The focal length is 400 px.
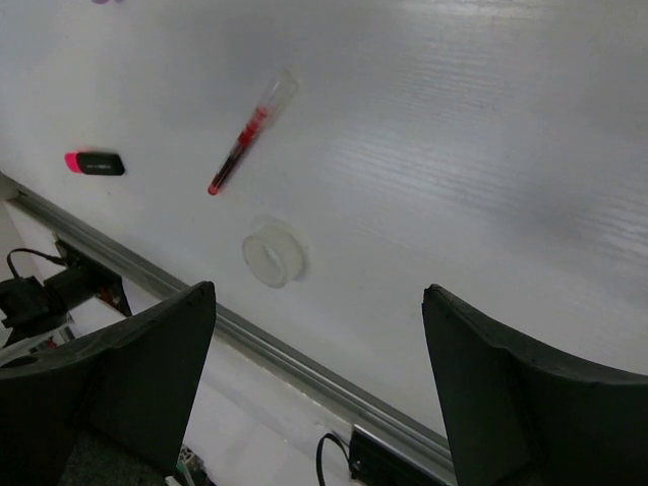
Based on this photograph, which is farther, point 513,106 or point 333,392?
point 333,392

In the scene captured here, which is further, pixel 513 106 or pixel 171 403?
pixel 513 106

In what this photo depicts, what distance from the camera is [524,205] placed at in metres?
0.201

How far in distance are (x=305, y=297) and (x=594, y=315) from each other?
0.218 meters

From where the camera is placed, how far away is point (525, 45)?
167mm

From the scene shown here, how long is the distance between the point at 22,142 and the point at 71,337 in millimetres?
606

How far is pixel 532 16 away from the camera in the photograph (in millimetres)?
161

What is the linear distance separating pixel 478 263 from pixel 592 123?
9.5 cm

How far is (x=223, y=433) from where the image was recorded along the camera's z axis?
0.689m

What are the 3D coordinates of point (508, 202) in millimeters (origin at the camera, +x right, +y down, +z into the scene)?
(96, -21, 205)

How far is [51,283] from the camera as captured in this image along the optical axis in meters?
0.615

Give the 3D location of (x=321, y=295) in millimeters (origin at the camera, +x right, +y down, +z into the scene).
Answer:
(-2, 44, 338)

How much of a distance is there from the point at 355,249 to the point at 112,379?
0.217 meters

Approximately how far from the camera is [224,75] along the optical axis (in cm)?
28.2

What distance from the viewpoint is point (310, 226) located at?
11.99 inches

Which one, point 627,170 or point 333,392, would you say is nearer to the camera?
point 627,170

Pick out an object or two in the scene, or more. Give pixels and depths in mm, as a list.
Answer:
- pink-and-black marker (95, 162): 446 mm

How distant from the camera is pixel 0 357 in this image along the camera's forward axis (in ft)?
1.826
